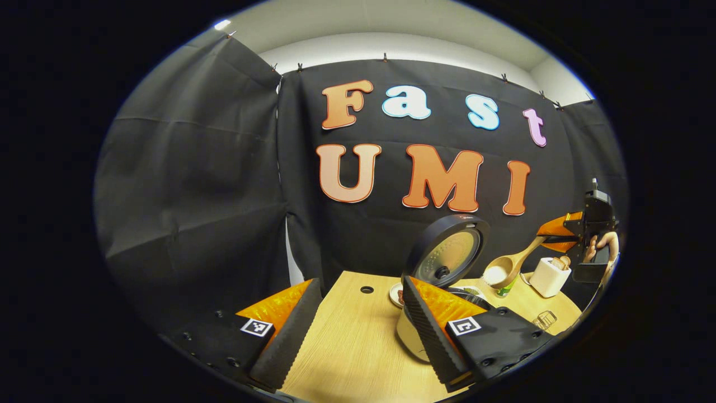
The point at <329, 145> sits 85.4 cm from the camera.
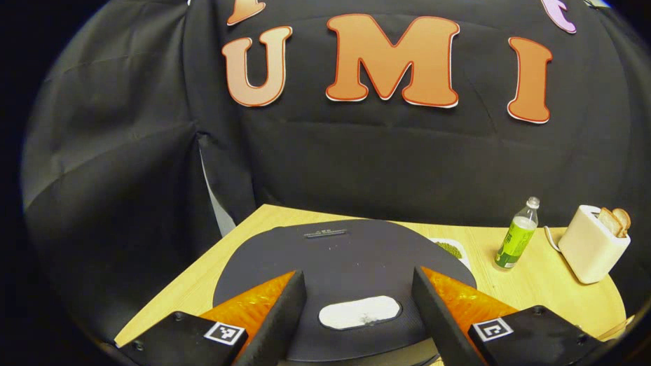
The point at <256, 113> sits 73.9 cm from the camera.
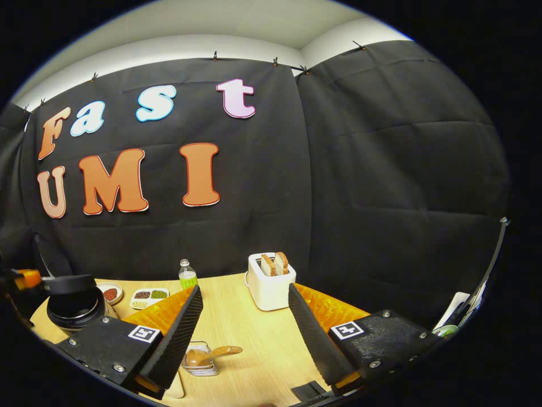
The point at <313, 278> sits 90.3 cm from the camera.
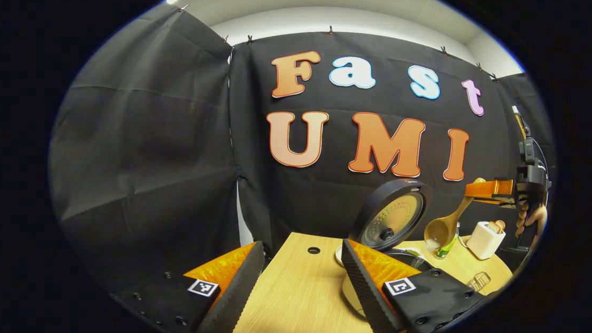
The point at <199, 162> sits 69.7 cm from the camera.
